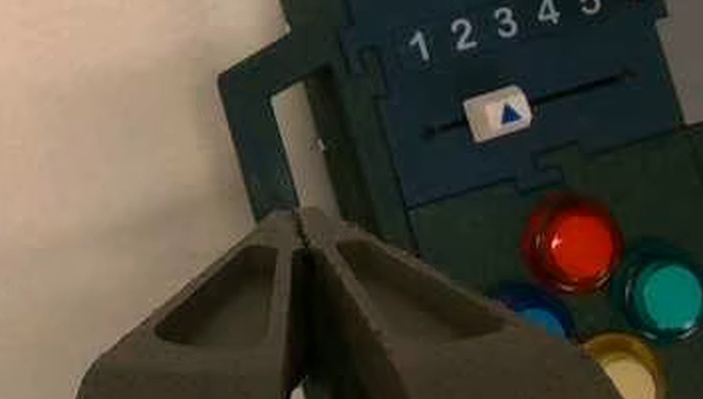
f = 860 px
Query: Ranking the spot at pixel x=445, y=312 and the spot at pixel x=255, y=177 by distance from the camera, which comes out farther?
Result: The spot at pixel x=255, y=177.
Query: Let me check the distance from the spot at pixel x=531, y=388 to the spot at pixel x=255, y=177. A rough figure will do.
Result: 20 centimeters.
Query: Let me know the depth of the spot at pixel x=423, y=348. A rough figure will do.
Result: 9 centimeters.
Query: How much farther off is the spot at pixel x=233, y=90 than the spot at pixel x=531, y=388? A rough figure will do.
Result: 19 centimeters.
